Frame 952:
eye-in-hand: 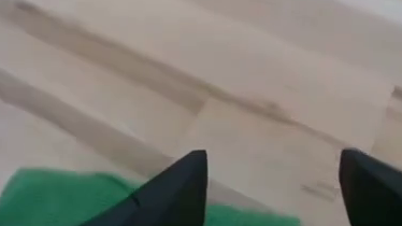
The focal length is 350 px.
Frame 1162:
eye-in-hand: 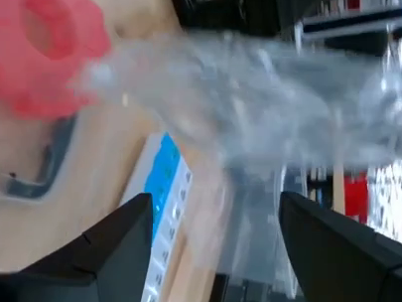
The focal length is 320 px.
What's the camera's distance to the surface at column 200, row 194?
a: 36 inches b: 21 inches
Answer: b: 21 inches
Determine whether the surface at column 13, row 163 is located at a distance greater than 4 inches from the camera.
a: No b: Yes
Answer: b: Yes
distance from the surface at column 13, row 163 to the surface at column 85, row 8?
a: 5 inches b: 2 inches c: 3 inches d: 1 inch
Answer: a: 5 inches
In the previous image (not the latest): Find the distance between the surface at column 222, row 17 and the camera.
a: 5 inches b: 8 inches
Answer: b: 8 inches
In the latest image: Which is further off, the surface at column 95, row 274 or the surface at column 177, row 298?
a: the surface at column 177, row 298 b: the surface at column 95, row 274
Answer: a: the surface at column 177, row 298
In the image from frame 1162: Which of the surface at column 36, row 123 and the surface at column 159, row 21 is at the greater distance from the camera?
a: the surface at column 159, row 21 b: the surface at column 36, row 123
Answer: a: the surface at column 159, row 21
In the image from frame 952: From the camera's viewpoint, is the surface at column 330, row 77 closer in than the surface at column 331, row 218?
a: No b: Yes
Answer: a: No
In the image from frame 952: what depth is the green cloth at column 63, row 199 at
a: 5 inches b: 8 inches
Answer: a: 5 inches
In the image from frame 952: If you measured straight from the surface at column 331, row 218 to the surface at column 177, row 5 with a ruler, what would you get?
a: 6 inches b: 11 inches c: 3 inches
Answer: a: 6 inches
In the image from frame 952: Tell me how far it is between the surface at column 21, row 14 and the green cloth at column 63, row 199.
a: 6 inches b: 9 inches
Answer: a: 6 inches
